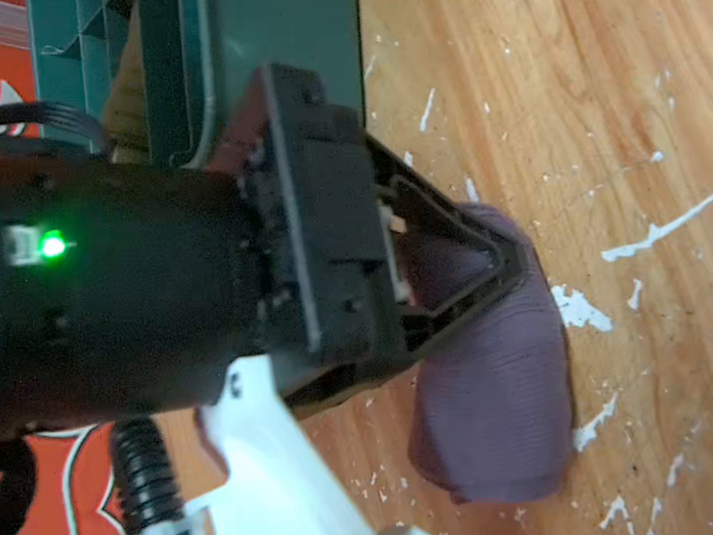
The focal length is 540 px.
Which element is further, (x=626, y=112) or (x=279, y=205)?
(x=626, y=112)

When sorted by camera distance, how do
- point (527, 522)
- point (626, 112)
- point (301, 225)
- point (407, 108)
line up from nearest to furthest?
point (301, 225) → point (626, 112) → point (527, 522) → point (407, 108)

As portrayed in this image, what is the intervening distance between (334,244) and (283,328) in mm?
21

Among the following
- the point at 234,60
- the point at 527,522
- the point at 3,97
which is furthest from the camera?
the point at 3,97

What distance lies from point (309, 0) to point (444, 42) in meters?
0.067

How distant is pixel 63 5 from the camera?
19.10 inches

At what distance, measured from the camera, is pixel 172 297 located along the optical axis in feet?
0.415

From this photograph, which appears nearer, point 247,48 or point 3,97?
point 247,48

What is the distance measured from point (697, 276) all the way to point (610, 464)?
7.4 cm

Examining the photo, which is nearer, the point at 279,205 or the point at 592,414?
the point at 279,205

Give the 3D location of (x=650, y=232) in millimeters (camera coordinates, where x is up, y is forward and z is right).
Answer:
(12, 167, 100)

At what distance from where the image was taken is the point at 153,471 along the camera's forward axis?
5.32 inches

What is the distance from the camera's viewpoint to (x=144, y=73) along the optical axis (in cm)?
34.2

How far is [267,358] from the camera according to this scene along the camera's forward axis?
13.3cm

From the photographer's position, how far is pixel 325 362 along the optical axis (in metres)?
0.113

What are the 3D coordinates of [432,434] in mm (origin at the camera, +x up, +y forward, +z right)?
(-56, 189, 28)

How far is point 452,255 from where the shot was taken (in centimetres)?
18.8

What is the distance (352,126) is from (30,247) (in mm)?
67

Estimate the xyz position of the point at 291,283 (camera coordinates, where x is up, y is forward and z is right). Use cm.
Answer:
(-0.3, 11.8, -1.2)

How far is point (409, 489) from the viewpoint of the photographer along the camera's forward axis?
0.279 meters

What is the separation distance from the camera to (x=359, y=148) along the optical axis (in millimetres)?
131

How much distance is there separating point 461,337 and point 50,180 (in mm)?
117

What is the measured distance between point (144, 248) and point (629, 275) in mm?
146
